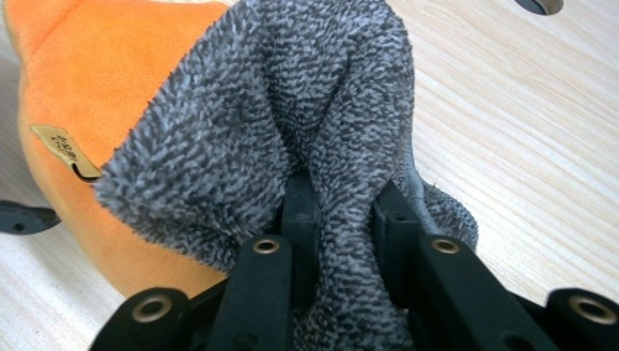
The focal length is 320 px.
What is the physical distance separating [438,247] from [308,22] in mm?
67

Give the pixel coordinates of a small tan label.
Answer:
(66, 149)

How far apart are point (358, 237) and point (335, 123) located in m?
0.03

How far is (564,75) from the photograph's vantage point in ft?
0.83

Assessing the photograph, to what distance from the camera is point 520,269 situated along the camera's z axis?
0.19m

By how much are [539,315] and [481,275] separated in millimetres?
15

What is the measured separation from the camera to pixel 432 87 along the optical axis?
23.5 centimetres

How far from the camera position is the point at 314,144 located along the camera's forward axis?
9.2 cm

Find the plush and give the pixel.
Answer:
(110,66)

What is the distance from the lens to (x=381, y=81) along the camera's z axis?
8.6cm

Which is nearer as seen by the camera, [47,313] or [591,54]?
[47,313]

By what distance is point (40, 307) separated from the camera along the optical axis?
0.16m

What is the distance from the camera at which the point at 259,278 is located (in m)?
0.06

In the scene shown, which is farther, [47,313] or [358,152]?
[47,313]

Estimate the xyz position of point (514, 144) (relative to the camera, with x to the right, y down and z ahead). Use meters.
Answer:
(0.146, -0.022, 0.224)

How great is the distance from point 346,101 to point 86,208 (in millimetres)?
104

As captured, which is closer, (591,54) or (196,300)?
(196,300)

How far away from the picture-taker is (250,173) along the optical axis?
89 millimetres

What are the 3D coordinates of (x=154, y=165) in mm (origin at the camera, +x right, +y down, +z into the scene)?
(-38, -2, 78)
